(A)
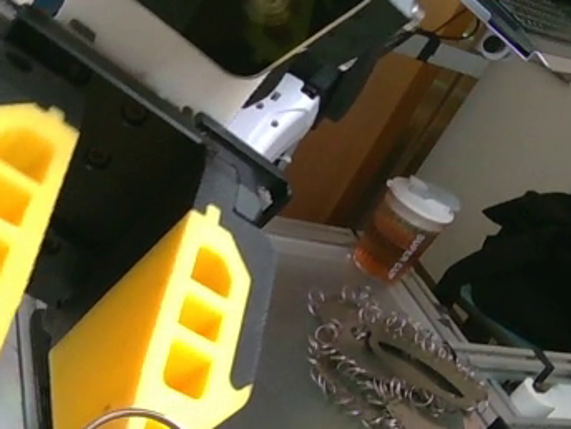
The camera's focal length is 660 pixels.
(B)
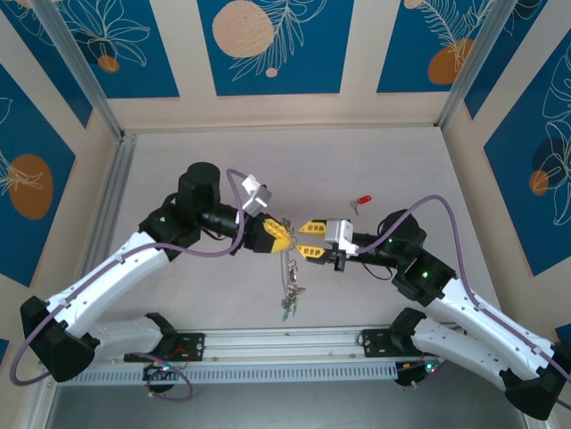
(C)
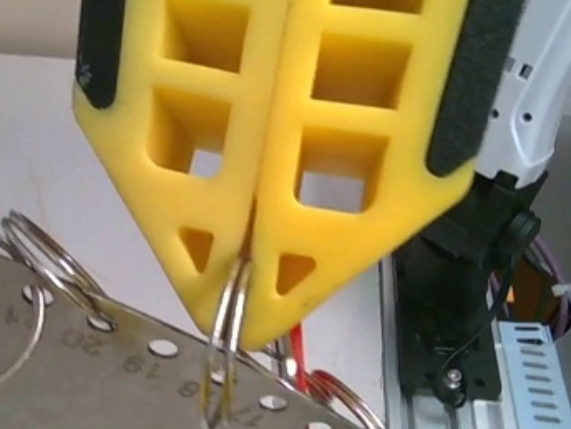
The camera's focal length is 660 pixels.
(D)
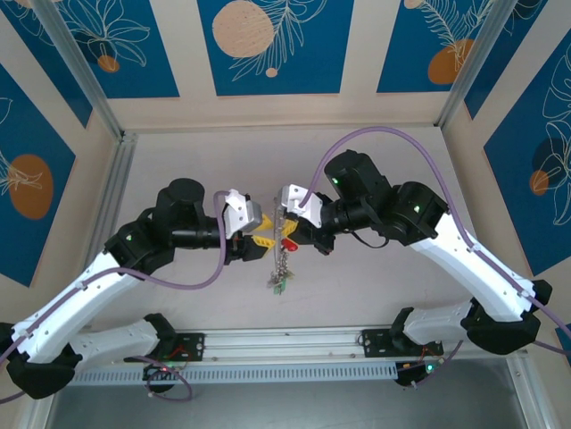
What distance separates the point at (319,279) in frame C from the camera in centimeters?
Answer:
8.5
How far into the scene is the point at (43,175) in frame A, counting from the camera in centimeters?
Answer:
11.9
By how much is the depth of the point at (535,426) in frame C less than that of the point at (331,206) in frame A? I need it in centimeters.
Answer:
75.7
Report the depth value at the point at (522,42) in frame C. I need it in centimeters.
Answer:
39.0
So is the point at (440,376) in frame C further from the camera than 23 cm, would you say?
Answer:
yep
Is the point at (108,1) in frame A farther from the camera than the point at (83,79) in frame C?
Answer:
yep
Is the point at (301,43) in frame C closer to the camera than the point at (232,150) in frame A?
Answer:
yep
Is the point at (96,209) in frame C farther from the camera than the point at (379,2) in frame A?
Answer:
yep
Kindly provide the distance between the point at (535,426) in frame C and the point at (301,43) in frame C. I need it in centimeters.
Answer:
46.4
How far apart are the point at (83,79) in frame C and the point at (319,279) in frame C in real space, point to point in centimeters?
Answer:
3.9
